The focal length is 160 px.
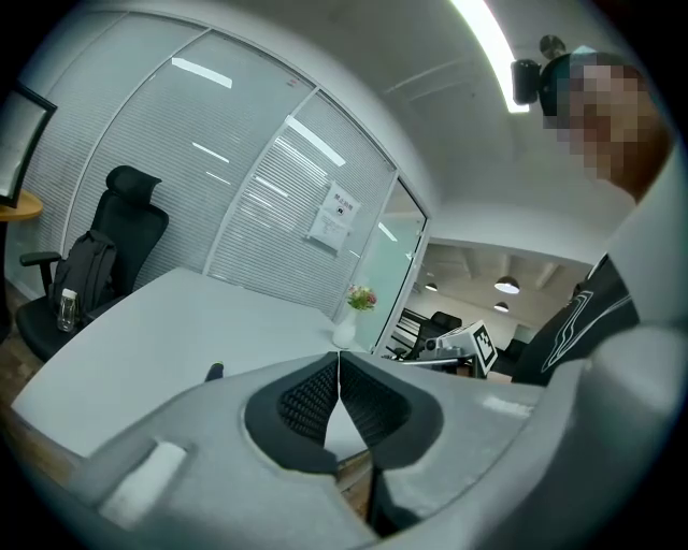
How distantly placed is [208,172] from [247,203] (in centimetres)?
32.4

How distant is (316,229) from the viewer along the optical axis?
4.015 ft

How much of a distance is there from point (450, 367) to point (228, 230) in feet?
3.832

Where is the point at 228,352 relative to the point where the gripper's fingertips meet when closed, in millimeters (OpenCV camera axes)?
(-330, 175, 269)

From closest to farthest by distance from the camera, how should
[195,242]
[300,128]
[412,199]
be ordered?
1. [195,242]
2. [300,128]
3. [412,199]

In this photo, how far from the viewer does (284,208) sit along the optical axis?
3.453 ft

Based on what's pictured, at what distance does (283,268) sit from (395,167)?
1573 millimetres

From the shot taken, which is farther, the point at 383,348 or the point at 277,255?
the point at 383,348

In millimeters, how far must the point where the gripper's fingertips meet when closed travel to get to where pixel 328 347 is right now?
655

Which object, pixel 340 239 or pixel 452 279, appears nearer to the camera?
pixel 340 239

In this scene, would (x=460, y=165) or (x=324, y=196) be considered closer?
(x=324, y=196)

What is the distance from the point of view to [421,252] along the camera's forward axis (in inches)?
87.52

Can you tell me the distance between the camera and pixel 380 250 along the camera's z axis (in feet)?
5.724

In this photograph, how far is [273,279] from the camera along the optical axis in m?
1.108

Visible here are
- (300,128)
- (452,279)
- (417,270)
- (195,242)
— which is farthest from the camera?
(452,279)

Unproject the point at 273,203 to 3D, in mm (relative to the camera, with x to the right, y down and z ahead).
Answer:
(-462, -468, 1002)

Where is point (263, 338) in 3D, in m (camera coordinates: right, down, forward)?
(-0.287, 0.244, 0.540)

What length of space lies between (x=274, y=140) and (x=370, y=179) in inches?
35.83

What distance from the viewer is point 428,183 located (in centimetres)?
202.5

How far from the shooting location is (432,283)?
6020 millimetres

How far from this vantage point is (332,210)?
1265 mm

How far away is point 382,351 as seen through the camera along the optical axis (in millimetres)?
2089

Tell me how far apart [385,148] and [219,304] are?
1907mm

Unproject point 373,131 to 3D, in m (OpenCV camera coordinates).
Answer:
(0.316, -1.425, 1.319)

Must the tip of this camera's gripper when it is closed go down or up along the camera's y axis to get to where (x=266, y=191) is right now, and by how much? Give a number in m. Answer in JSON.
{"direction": "up", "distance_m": 0.591}

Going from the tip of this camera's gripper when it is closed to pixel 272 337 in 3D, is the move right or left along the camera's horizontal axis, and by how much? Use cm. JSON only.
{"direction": "left", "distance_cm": 27.8}

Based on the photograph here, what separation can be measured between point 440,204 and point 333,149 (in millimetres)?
2051
